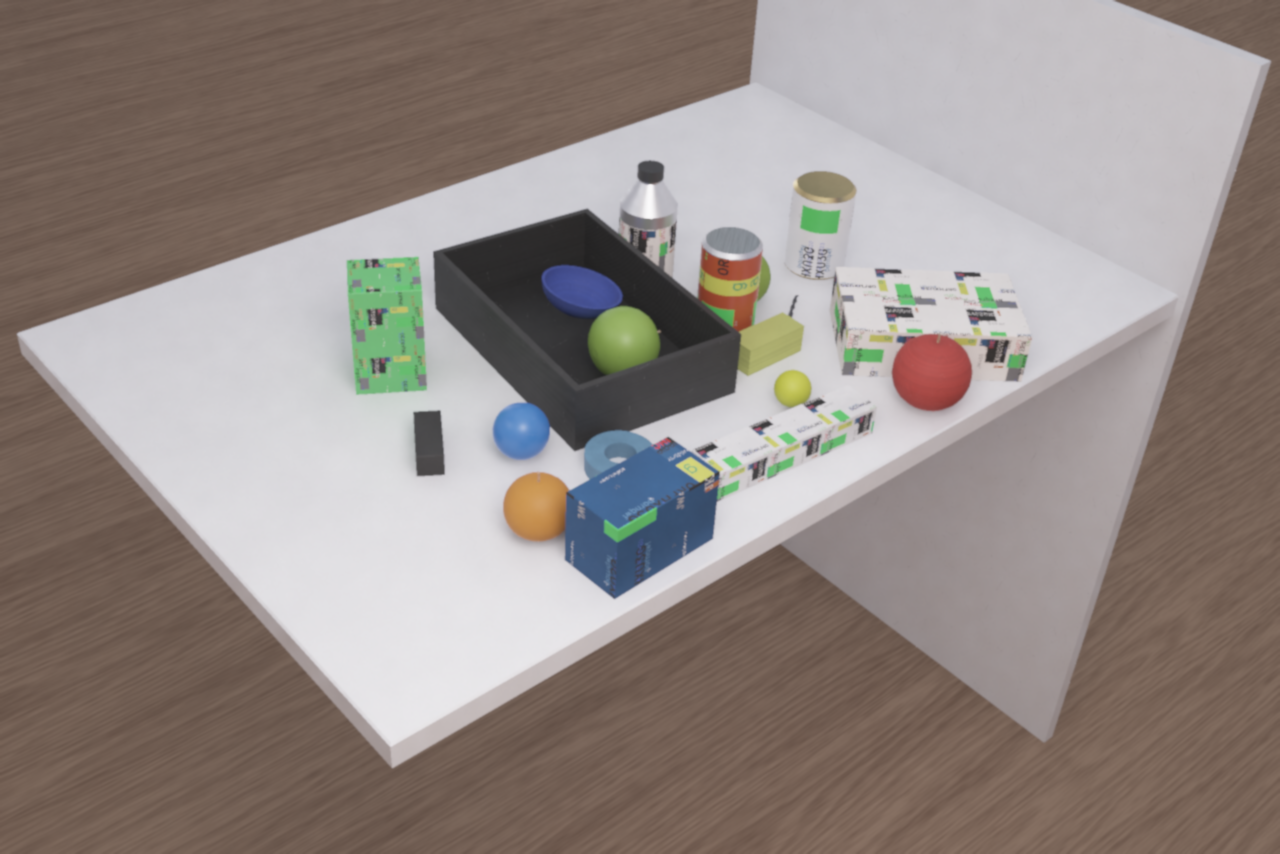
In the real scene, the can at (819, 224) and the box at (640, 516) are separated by 0.6 m, point to point.
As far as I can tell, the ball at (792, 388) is 1.5 m from the camera.
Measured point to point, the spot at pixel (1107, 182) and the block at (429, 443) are 0.9 m apart.
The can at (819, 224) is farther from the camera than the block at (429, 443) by 0.3 m.
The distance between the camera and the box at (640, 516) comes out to 1.3 m.
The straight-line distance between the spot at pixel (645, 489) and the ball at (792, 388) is 0.3 m.
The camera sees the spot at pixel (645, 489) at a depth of 1.3 m.
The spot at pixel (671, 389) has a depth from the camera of 1.5 m.
